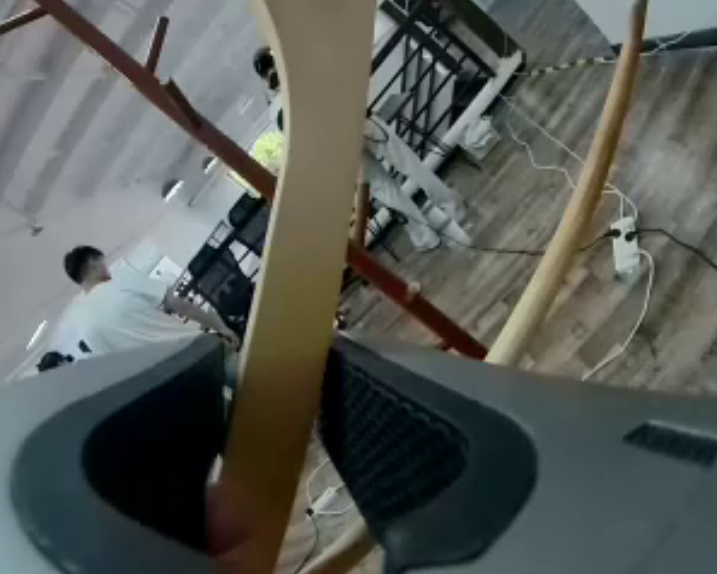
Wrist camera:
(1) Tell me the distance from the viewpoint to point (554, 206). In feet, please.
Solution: Approx. 5.7ft
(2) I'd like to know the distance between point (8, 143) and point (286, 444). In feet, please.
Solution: Approx. 14.1ft
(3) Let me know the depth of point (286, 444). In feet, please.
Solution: Approx. 0.4ft
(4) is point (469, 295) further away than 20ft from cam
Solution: No
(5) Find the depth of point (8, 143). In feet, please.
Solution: Approx. 7.8ft
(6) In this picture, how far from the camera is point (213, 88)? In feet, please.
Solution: Approx. 13.5ft
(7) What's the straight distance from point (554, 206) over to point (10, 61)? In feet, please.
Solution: Approx. 13.1ft
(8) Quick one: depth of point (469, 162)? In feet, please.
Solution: Approx. 8.8ft
